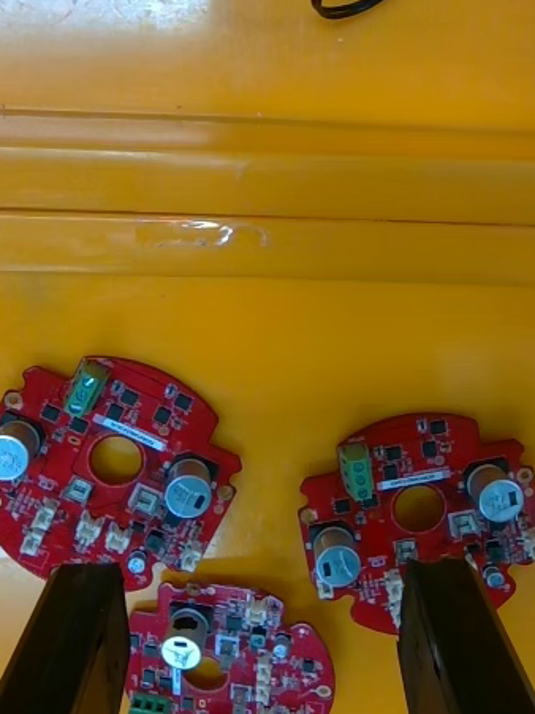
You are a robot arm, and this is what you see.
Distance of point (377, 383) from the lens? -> 233 millimetres
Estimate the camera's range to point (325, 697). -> 271 millimetres
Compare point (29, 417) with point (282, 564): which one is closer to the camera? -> point (29, 417)
